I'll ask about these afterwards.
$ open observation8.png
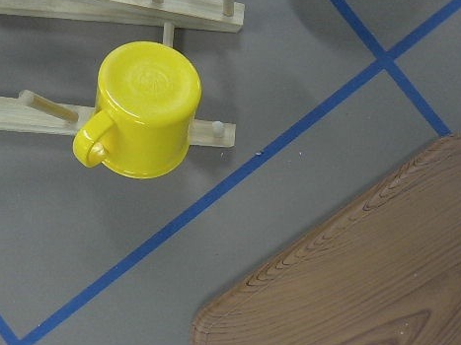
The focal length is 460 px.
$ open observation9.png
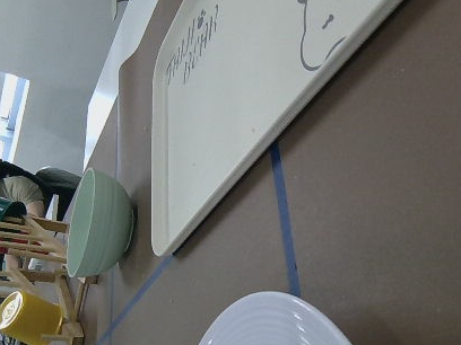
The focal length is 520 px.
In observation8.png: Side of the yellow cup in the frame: left.
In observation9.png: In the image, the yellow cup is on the left.
